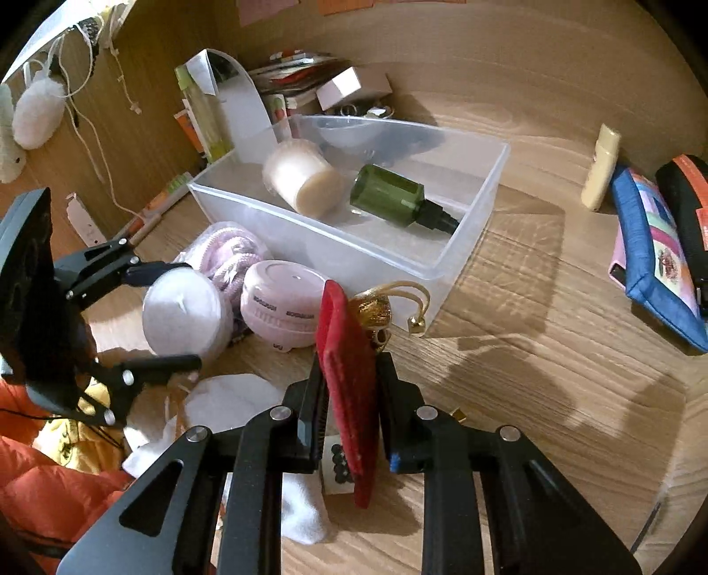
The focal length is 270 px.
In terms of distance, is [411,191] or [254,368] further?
[411,191]

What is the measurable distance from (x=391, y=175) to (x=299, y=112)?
0.198m

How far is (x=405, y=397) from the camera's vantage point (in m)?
0.087

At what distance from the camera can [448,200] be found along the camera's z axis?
0.251 metres

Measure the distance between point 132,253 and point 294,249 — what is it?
0.451ft

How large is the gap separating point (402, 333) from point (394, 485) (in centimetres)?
9.8

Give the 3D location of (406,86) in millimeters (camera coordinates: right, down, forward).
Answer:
(77, -281, 283)

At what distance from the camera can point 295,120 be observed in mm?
284

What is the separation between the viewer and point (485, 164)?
0.650 feet

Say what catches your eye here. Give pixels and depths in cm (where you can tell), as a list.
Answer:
- gold tassel (376, 312): 11.3 cm
- green bottle (398, 199): 20.5 cm
- flat red pouch (348, 375): 7.3 cm
- desk (553, 354): 14.4 cm
- clear bin (465, 239)

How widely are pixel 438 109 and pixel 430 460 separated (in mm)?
380

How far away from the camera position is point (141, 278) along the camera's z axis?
0.163 m

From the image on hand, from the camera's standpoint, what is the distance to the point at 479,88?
231 millimetres

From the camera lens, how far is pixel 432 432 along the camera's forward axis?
0.222ft

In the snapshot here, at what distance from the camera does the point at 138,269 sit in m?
0.157

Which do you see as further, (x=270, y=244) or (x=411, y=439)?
(x=270, y=244)

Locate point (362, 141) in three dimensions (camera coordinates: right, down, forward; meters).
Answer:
(0.014, -0.164, 0.261)

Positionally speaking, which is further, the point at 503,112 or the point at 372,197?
the point at 503,112
